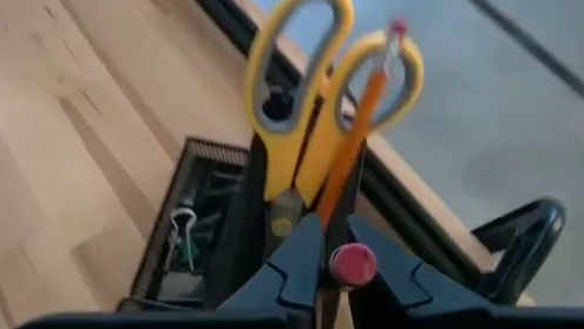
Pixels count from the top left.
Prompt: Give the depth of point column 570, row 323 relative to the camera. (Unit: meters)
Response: Approximately 0.034 m.

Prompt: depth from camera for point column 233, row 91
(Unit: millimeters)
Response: Approximately 306 mm.

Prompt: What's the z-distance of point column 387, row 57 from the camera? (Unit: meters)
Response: Approximately 0.152 m.

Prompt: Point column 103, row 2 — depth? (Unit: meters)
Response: Approximately 0.333 m.

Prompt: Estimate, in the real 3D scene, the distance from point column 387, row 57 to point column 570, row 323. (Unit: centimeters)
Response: Approximately 13.2 cm.

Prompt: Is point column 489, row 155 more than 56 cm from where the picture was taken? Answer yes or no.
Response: Yes.

